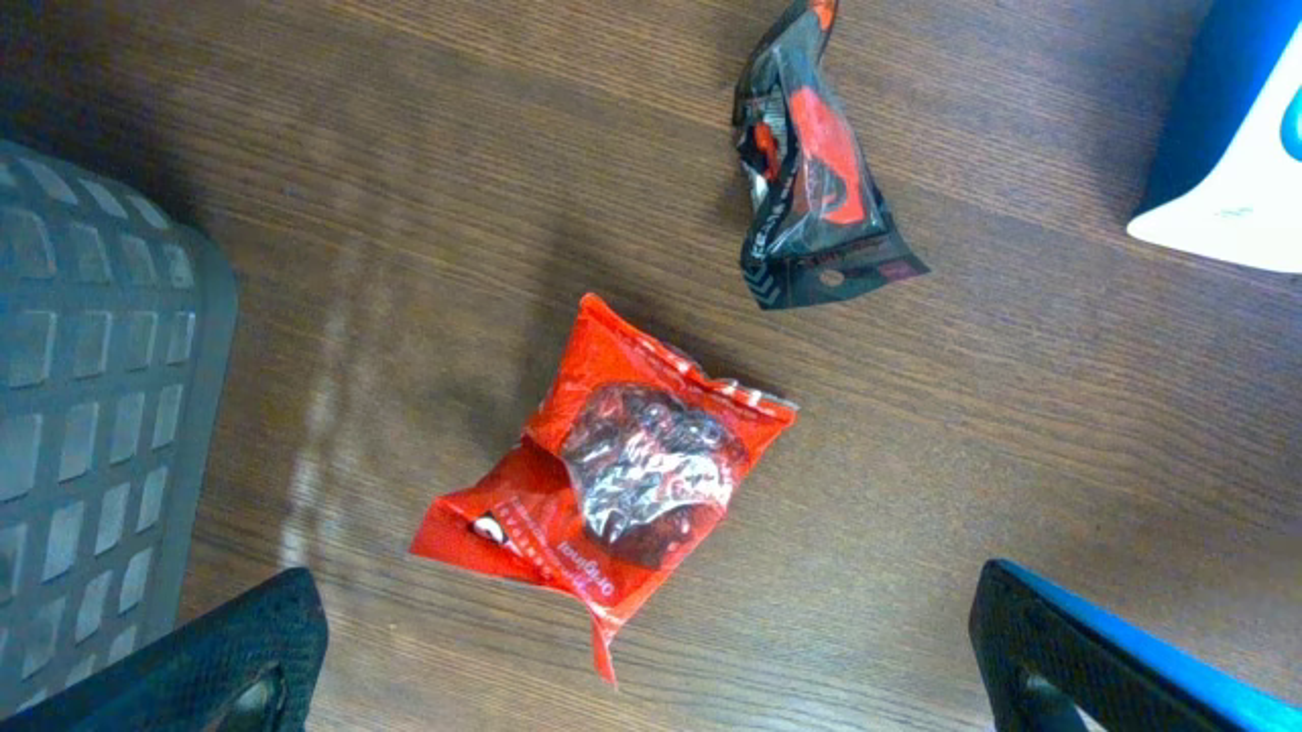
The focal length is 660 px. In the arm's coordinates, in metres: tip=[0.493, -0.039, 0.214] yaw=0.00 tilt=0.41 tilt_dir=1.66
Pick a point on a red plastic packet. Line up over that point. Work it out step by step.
Red plastic packet: at (599, 501)
Spot straight below the gripper: (664, 425)
Offset right in the image ≈ -0.028 m
Offset up in the image ≈ -0.034 m
Image right, in the arm's axes = (cos(yaw), sin(yaw)) = (cos(0.00), sin(0.00)) = (1.000, 0.000)
Image up, in the arm's axes = (-sin(yaw), cos(yaw)) = (0.000, 1.000)
Move = offset right · image right + offset up · image up = -0.028 · (1.000, 0.000) + (-0.034) · (0.000, 1.000) = (-0.028, -0.034) m
Goal = tip + move = (0.493, -0.039) + (-0.028, -0.034) = (0.465, -0.073) m
Length of the move = √((-0.028)² + (-0.034)²) = 0.044 m
Lined up before moving (within 0.02 m)? 0.044 ≥ 0.02, so no
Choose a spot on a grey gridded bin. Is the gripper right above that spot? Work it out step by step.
Grey gridded bin: at (114, 281)
Spot straight below the gripper: (664, 425)
Offset right in the image ≈ -0.192 m
Offset up in the image ≈ 0.054 m
Image right, in the arm's axes = (cos(yaw), sin(yaw)) = (cos(0.00), sin(0.00)) = (1.000, 0.000)
Image up, in the arm's axes = (-sin(yaw), cos(yaw)) = (0.000, 1.000)
Move = offset right · image right + offset up · image up = -0.192 · (1.000, 0.000) + 0.054 · (0.000, 1.000) = (-0.192, 0.054) m
Goal = tip + move = (0.493, -0.039) + (-0.192, 0.054) = (0.301, 0.015) m
Length of the move = √((-0.192)² + 0.054²) = 0.199 m
Lined up (within 0.02 m)? 0.199 ≥ 0.02, so no
